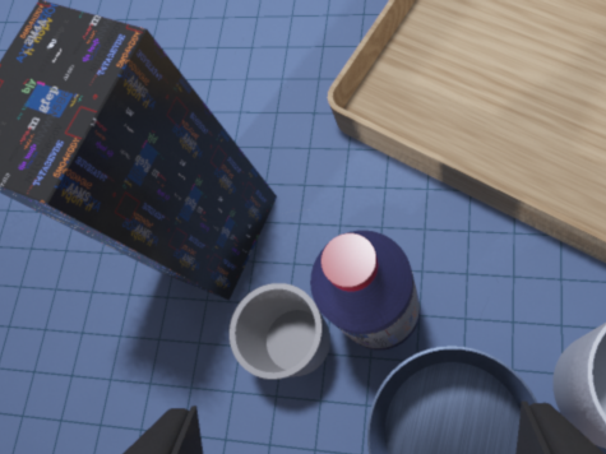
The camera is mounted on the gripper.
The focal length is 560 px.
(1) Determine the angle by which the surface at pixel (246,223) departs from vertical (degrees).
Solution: 0°
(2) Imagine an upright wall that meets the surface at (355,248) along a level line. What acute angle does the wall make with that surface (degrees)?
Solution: 90°
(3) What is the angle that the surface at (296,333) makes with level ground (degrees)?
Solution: 0°
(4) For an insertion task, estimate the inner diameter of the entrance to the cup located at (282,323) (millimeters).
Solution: 59 mm
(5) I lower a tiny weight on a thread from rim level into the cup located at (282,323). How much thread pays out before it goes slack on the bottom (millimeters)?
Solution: 58 mm
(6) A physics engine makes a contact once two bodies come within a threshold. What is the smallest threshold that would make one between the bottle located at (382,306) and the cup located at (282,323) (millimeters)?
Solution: 6 mm
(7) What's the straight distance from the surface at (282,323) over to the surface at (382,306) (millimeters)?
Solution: 151 mm
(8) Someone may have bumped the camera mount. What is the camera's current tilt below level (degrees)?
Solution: 67°
